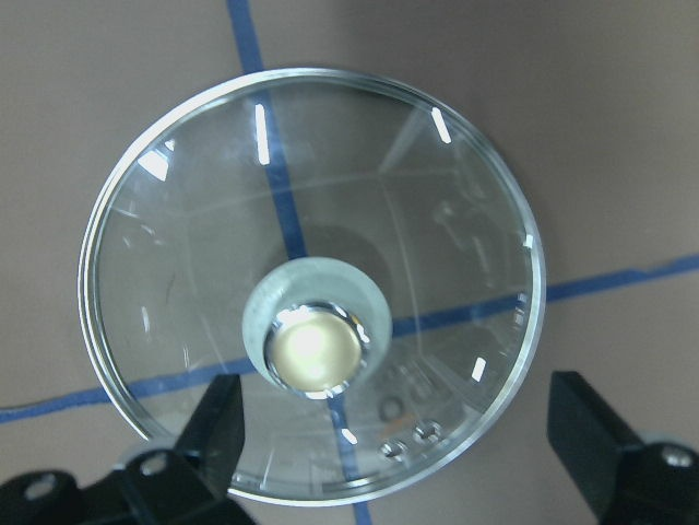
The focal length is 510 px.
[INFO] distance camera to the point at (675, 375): 299 millimetres.
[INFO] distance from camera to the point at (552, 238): 273 millimetres.
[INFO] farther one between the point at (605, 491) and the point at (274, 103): The point at (274, 103).
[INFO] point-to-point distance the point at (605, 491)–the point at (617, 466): 7 millimetres.
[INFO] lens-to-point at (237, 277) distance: 267 millimetres.
